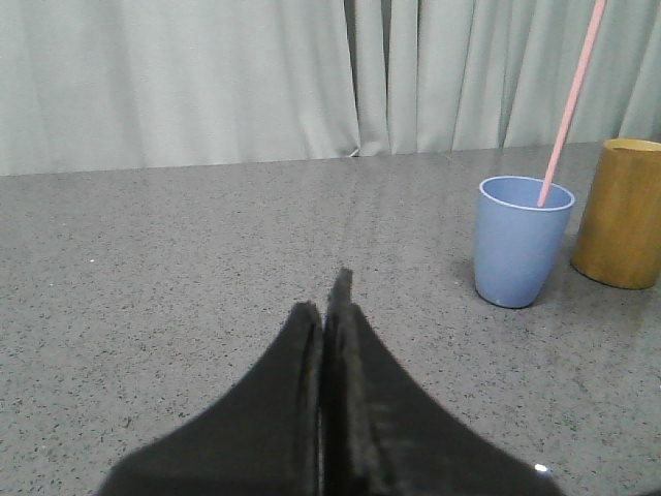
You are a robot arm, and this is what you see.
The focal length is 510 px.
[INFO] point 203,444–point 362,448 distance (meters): 0.020
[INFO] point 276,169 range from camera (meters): 0.790
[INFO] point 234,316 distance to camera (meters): 0.442
